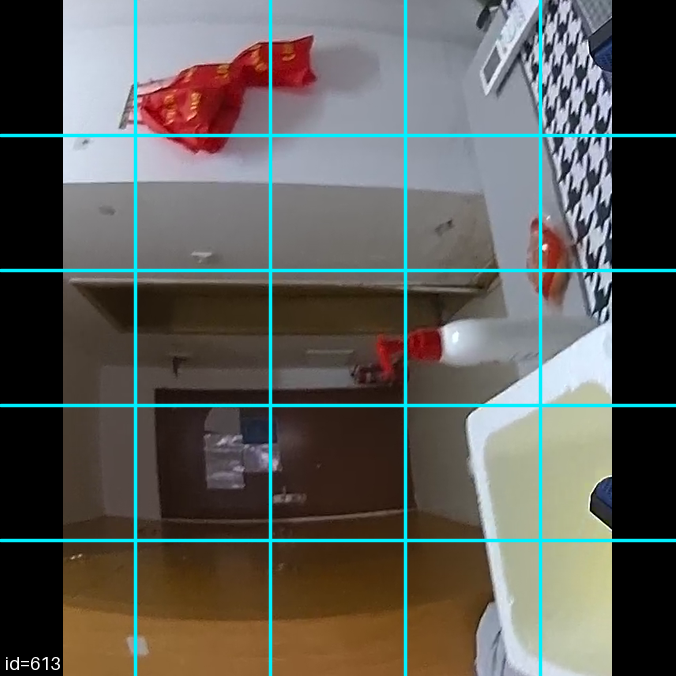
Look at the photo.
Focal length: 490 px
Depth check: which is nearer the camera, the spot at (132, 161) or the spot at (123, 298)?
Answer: The spot at (132, 161).
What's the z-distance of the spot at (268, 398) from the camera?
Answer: 3.89 metres.
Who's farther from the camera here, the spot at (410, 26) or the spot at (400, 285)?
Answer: The spot at (400, 285).
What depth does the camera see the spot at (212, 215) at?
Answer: 1.60 metres.
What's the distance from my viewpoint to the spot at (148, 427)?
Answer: 3.72 metres.
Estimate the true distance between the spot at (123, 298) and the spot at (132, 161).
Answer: 1.29 metres.
